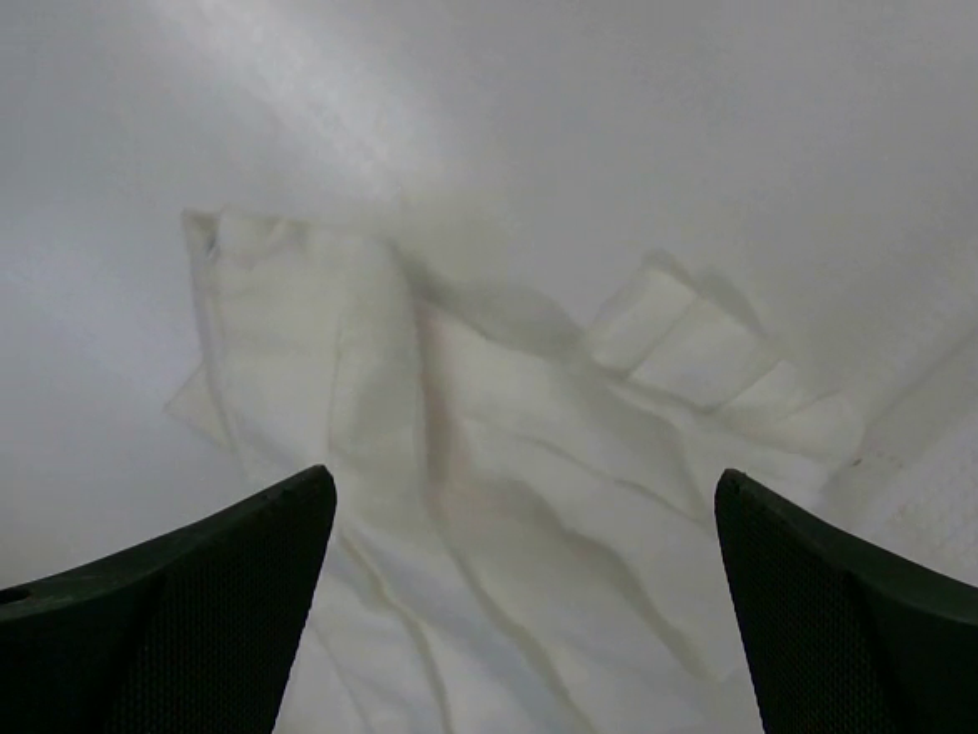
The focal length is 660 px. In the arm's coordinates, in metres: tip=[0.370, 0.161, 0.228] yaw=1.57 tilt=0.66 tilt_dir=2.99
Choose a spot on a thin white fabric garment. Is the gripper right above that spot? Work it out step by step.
Thin white fabric garment: at (521, 618)
Going straight down, the gripper lands at: (496, 355)
Error right in the picture ≈ 0.010 m
Error up in the picture ≈ -0.127 m
Picture right, in the arm's axes = (cos(yaw), sin(yaw)) = (cos(1.57), sin(1.57)) = (0.001, 1.000)
Picture up, in the arm's axes = (-sin(yaw), cos(yaw)) = (-1.000, 0.001)
Move = error right · picture right + error up · picture up = 0.010 · (0.001, 1.000) + (-0.127) · (-1.000, 0.001) = (0.127, 0.010) m
Target = tip + move = (0.370, 0.161) + (0.127, 0.010) = (0.497, 0.171) m
Length of the move = √(0.127² + 0.010²) = 0.127 m
Lined up (within 0.02 m)? 0.127 ≥ 0.02, so no
